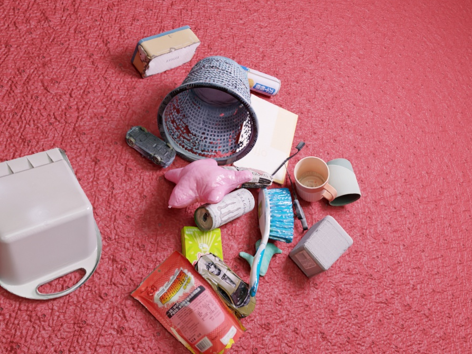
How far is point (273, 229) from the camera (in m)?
1.05
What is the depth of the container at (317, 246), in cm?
113.8
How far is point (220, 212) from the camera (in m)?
1.04
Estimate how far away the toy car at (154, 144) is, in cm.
108.8
